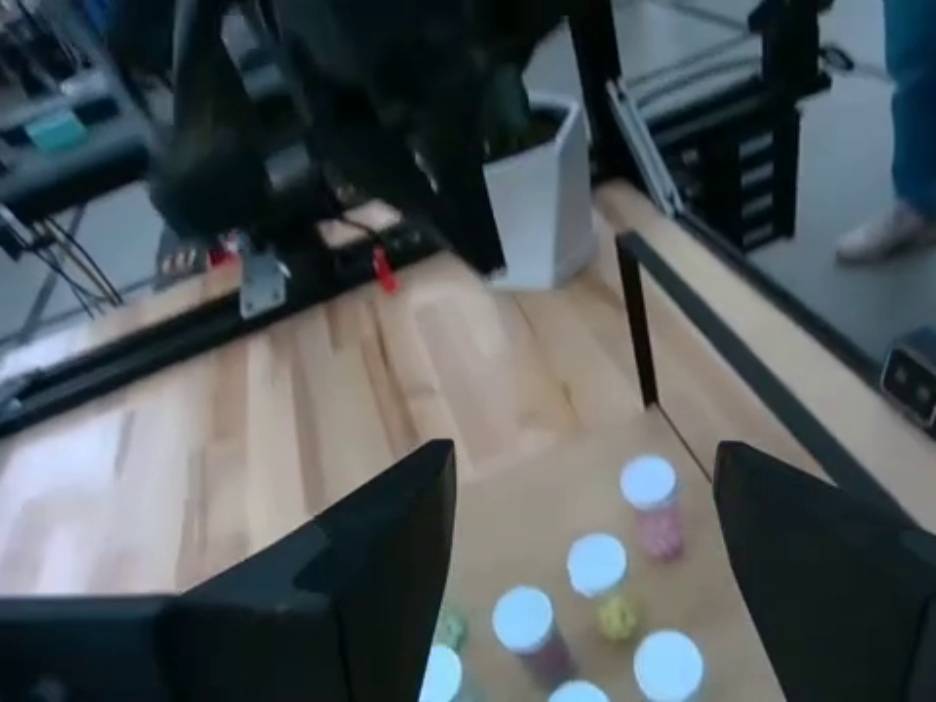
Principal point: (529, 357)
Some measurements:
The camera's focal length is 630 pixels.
(1) In centimetres, how far is the small bottle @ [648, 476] from the fingertips along x, y and z, given camera axes x right, y up, z forward? Positive values mean it lies in that axis's positive direction from the fingertips.
Solution: 4.7, -3.8, 19.4
